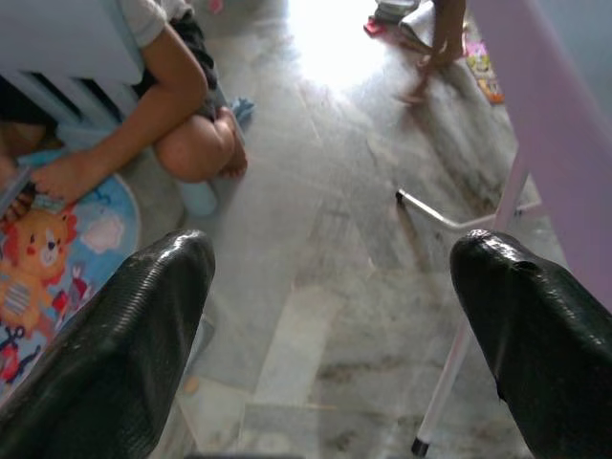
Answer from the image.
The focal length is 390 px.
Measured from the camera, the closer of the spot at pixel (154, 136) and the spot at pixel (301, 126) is the spot at pixel (154, 136).
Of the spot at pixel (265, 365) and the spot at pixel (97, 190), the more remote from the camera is the spot at pixel (265, 365).
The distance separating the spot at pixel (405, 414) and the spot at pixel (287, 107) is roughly 880mm.
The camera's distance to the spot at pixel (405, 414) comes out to 744mm.
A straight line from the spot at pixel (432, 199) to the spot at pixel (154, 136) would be 683mm long.
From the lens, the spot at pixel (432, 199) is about 1001mm away.
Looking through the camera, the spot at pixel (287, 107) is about 1180mm away.
